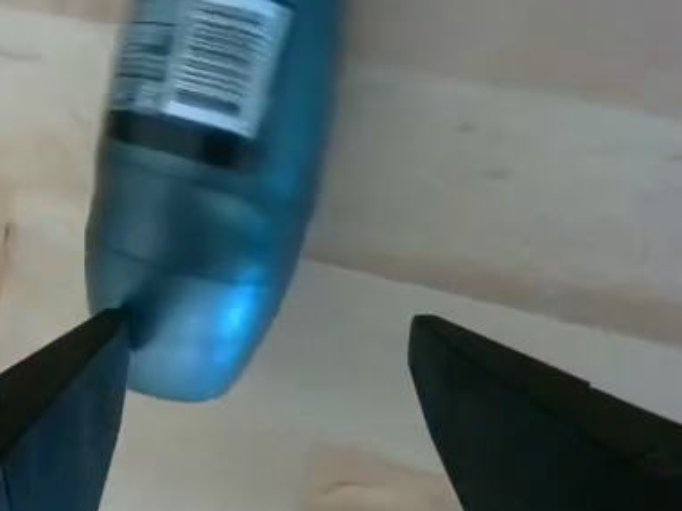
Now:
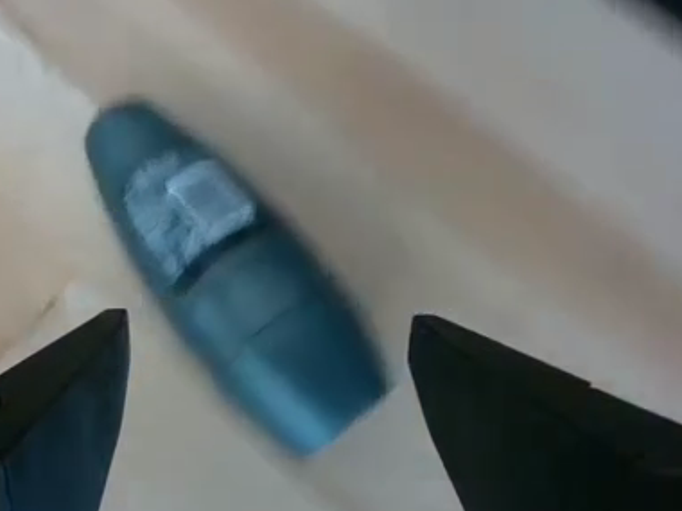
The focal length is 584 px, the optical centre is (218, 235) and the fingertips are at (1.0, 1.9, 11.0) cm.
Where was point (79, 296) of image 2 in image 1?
[31, 207]
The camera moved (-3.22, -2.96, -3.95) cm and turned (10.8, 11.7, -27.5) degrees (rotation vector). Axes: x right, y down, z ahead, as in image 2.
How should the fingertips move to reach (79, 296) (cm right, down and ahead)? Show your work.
In image 1: (31, 207)
Lens distortion: small
With the camera's turn undone = (31, 207) rotated by (-10.8, -11.7, 27.5) degrees = (-94, 196)
Disparity in x = -94 − 79 = -173 px
Pixels from centre = -94 − 218 = -312 px
Depth = (focal length × move right − pixels from centre × move ahead) / disparity = (584 × (-3.22) − (-312) × (-3.95)) / (-173) = (-1880.48 − 1232.4) / (-173) = -3112.88 / (-173) = 18.0 cm
Right of the camera = (x − centre x) × depth / focal length = (79 − 218) × 18.0 / 584 = -4.3 cm
Down from the camera = (y − centre y) × depth / focal length = (296 − 235) × 18.0 / 584 = 1.9 cm
From the fingertips = (right, down, depth) − fingertips = (-4.3, 1.9, 18.0) − (1.0, 1.9, 11.0) = (-5.3, 0.0, 7.0) cm
Between the fingers? no
